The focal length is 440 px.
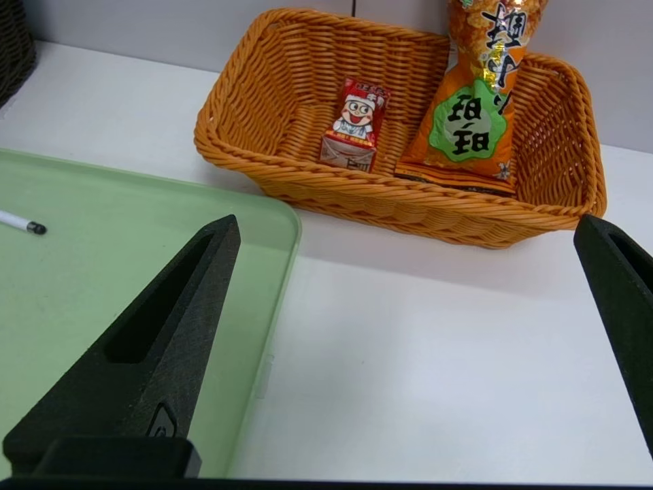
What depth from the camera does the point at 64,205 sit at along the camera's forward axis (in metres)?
0.385

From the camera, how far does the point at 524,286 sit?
0.350 m

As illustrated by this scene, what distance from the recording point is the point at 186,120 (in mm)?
450

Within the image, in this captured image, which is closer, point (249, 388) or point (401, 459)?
point (401, 459)

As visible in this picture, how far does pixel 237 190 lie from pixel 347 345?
172 mm

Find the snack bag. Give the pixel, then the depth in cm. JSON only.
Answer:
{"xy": [472, 122], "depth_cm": 34.3}

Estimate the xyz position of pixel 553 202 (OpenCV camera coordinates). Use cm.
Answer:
(17.8, -3.3, 33.1)

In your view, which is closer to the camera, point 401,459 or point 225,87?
point 401,459

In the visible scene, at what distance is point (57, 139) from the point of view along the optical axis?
0.430m

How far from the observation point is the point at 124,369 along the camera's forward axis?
0.074 meters

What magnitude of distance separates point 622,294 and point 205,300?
90 mm

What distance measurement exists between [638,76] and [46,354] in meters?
0.539

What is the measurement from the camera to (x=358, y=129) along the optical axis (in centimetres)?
36.8

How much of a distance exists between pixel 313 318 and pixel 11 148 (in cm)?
31.9

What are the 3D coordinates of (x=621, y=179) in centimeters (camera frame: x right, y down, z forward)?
(30.0, -6.7, 42.1)

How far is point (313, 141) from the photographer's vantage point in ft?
1.366

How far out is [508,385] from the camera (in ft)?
1.002
